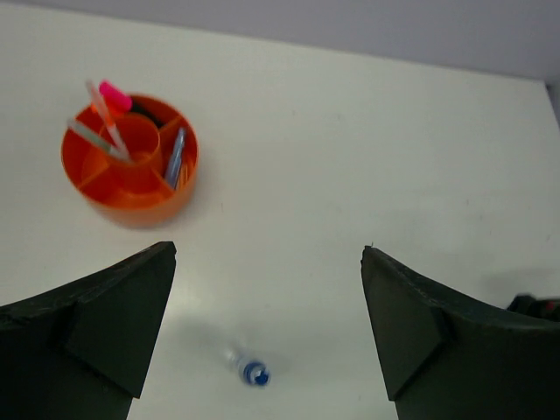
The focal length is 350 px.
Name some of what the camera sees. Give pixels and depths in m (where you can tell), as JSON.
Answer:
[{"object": "pink-capped highlighter", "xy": [115, 95], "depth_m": 0.386}, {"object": "blue-capped clear bottle", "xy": [252, 372]}, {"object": "round orange organiser", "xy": [141, 204]}]

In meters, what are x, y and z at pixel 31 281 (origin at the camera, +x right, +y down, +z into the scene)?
(-0.301, 0.082, 0.410)

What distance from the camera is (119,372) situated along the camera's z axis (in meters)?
0.100

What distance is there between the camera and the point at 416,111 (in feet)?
2.135

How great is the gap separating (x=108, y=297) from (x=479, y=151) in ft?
2.396

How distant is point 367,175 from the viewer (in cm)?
57.9

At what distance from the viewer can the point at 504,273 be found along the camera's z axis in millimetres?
591

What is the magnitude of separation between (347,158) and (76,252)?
0.424 m

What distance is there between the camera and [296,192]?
0.535 metres

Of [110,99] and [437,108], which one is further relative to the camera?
[437,108]

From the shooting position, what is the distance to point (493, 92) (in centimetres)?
72.5

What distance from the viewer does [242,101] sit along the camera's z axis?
1.838 feet

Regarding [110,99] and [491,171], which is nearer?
[110,99]

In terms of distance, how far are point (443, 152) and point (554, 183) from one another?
261mm

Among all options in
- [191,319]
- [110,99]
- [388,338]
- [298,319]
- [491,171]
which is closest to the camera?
[388,338]

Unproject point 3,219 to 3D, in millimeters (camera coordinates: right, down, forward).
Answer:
(-344, 7, 422)

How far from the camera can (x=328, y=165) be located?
564 millimetres

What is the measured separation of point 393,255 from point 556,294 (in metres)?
0.326
